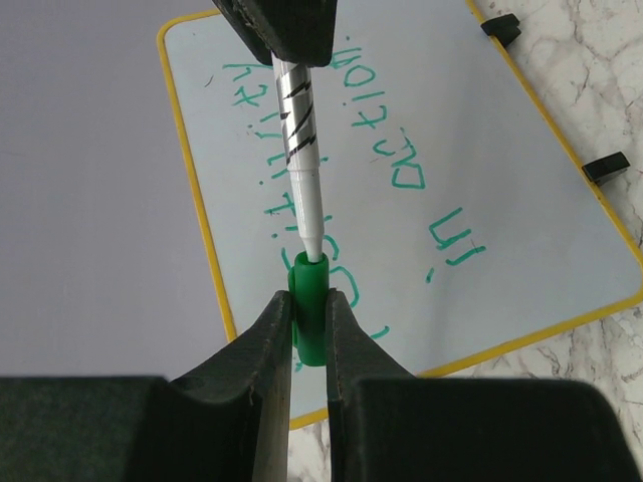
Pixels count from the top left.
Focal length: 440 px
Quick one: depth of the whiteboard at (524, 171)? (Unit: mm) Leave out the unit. 315
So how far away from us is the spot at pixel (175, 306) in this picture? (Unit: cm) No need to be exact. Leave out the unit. 68
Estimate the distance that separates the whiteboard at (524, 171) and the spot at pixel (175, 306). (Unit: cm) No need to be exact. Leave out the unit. 55
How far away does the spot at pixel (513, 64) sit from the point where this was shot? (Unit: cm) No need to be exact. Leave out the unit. 36
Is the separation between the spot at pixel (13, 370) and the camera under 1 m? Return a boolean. True
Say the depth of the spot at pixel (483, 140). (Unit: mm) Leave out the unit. 327
